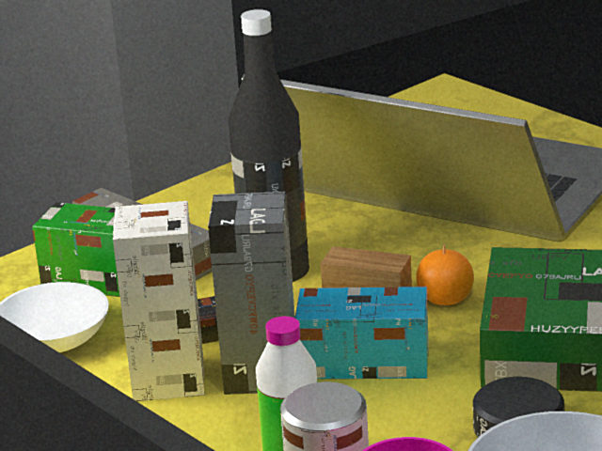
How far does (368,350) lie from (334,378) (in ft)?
0.15

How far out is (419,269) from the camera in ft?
6.12

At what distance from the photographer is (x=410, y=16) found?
4.91m

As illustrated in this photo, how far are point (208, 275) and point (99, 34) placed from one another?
87.7cm

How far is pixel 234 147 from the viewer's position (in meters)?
1.89

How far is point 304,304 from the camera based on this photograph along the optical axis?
1.76 meters

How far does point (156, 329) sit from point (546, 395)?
37.8cm

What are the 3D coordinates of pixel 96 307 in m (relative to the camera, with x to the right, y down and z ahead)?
(-0.217, 0.087, 1.879)

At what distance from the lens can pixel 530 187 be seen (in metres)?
1.92

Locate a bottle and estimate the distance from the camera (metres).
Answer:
(268, 135), 1.859 metres

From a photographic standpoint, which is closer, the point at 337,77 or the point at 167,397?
the point at 167,397

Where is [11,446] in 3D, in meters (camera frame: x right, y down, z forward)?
(-0.196, 0.150, 1.199)

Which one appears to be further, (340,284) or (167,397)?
(340,284)

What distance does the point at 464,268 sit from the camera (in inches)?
72.98

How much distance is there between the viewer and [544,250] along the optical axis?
1.83 m

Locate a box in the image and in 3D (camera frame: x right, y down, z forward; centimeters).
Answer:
(248,279), at (-5.0, 5.2, 168.8)

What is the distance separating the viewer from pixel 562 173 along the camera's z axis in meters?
2.12

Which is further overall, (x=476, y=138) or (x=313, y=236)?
(x=313, y=236)

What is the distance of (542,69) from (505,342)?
3025 millimetres
